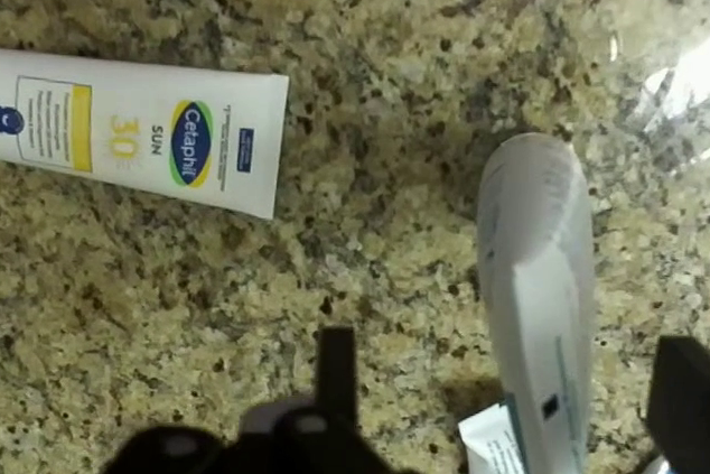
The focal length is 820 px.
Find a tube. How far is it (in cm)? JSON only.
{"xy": [157, 129], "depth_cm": 33.0}
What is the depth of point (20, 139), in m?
0.331
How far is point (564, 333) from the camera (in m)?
0.160
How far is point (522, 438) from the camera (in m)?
0.164
